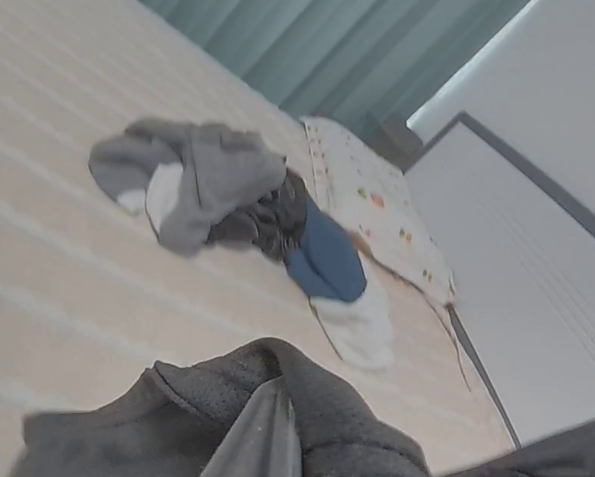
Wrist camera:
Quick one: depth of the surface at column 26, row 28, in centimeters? Approx. 51 cm.
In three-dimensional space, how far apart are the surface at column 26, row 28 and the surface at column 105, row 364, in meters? Approx. 0.56 m.
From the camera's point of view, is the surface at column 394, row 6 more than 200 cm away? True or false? False.
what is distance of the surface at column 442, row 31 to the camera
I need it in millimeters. Approx. 1492 mm.
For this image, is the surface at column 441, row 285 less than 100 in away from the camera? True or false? True.
